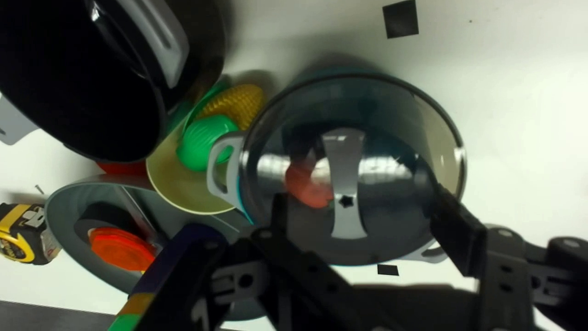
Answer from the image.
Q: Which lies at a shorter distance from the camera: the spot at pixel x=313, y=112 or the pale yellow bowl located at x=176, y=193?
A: the spot at pixel x=313, y=112
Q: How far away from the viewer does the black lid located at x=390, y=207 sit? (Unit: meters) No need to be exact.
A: about 0.17 m
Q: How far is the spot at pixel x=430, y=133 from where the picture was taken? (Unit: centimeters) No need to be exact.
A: about 15 cm
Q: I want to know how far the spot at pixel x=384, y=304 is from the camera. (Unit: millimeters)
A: about 88 mm
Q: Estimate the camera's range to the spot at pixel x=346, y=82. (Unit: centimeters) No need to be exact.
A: about 15 cm
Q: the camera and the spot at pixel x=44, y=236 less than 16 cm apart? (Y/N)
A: N
